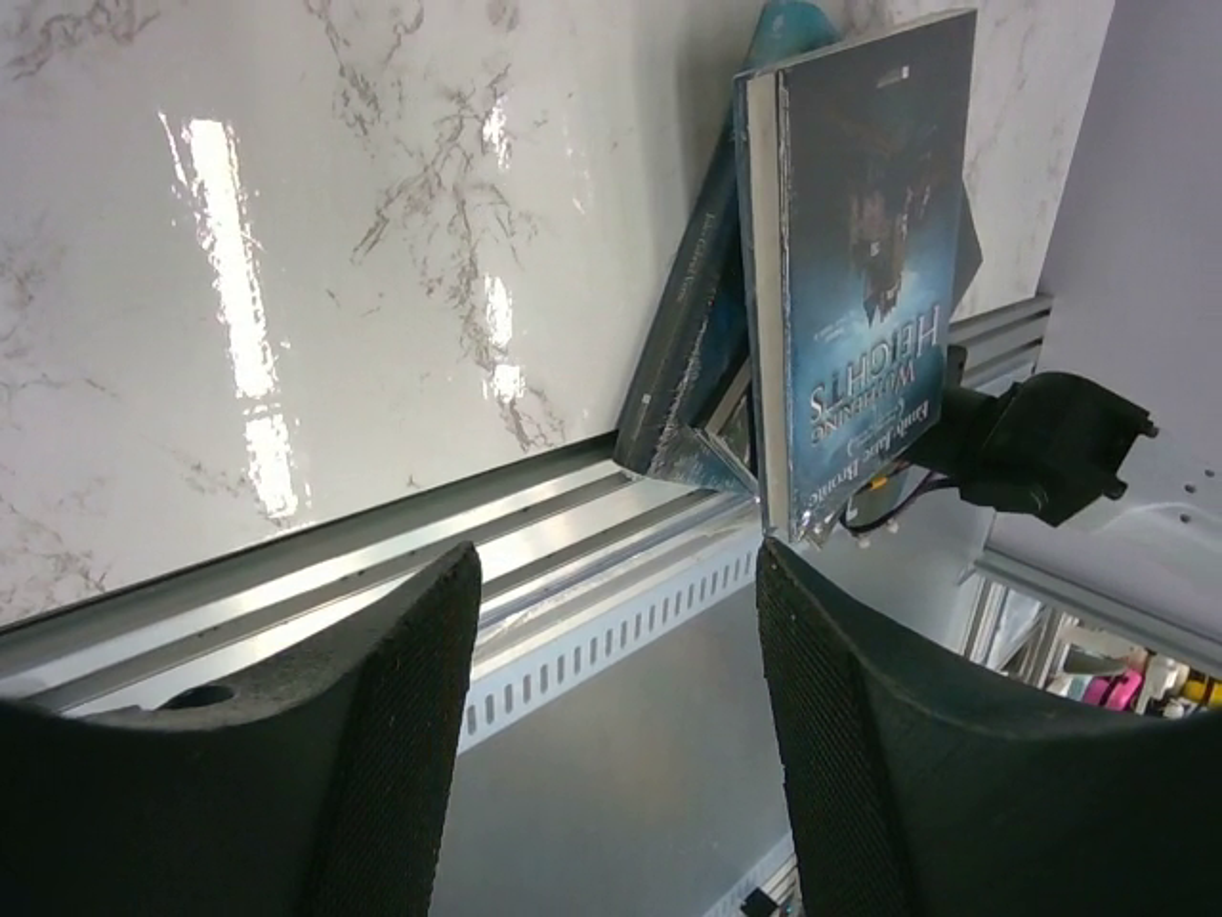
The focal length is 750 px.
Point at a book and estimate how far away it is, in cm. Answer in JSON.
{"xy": [850, 132], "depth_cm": 29.5}
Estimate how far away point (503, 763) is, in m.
0.378
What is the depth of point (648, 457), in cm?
34.3
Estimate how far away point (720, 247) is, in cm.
32.9
